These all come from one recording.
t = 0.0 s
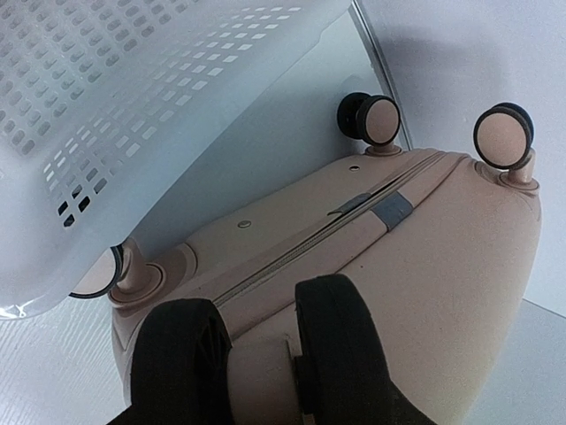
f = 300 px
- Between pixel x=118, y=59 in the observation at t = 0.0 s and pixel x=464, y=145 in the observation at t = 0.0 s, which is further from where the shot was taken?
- Pixel x=464, y=145 in the observation at t = 0.0 s, I'd say.
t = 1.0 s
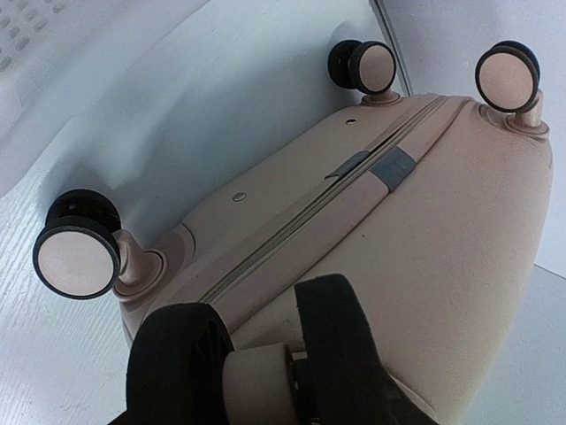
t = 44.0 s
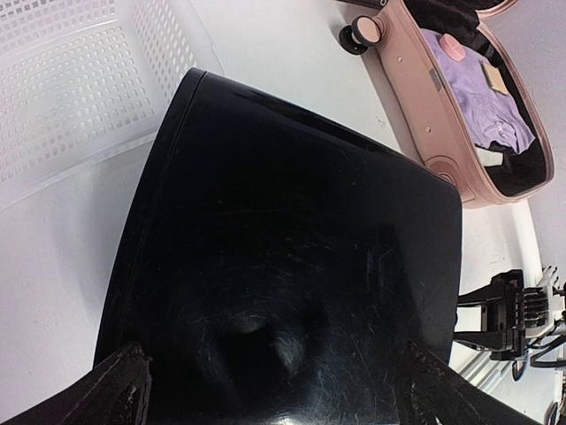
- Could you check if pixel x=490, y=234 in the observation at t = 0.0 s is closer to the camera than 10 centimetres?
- no
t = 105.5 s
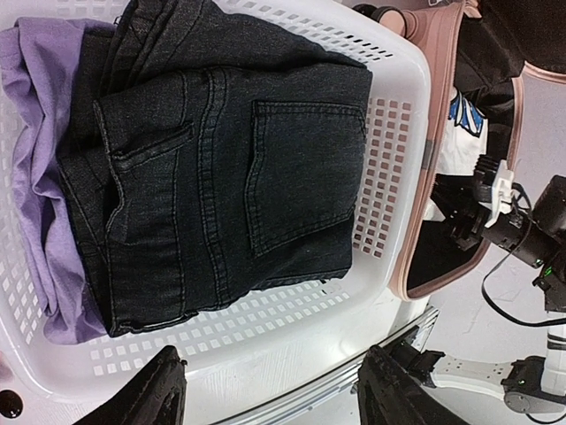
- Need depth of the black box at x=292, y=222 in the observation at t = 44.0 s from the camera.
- The depth is 13 centimetres.
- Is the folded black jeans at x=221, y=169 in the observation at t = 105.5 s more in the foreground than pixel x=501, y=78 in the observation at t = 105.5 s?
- yes
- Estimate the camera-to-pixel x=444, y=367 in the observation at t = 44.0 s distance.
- Roughly 7 centimetres from the viewpoint.
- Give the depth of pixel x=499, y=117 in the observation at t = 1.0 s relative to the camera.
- 23 centimetres, roughly.
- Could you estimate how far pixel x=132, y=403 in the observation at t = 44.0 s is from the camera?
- Pixel x=132, y=403 in the observation at t = 44.0 s sits about 8 centimetres away.
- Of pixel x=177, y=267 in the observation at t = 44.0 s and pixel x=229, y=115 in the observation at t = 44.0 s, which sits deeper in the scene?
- Pixel x=229, y=115 in the observation at t = 44.0 s, I'd say.
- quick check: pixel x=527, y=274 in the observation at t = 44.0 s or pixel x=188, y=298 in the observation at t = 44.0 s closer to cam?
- I'd say pixel x=188, y=298 in the observation at t = 44.0 s.
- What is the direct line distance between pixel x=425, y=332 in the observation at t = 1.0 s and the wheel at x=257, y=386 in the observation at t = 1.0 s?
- Close to 9 centimetres.
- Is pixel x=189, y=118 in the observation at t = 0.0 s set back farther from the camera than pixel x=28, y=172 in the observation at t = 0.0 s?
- no
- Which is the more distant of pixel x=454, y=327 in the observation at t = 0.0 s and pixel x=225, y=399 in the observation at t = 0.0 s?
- The farther one is pixel x=454, y=327 in the observation at t = 0.0 s.
